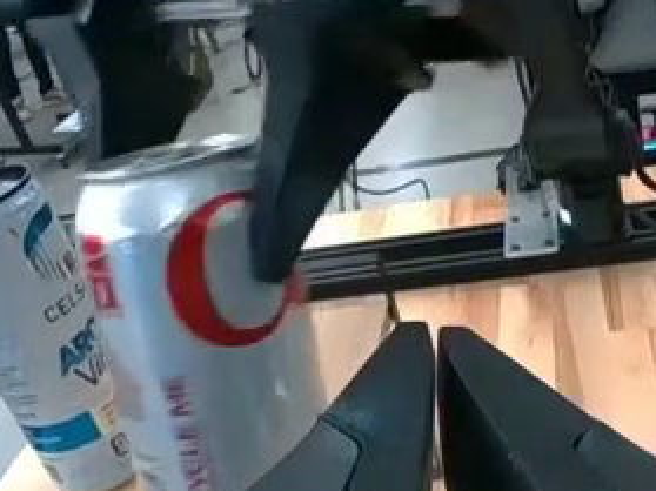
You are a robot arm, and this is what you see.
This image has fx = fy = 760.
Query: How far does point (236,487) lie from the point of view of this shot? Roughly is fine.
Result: 225 millimetres
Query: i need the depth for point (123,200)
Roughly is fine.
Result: 209 millimetres
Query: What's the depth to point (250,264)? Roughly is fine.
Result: 218 millimetres
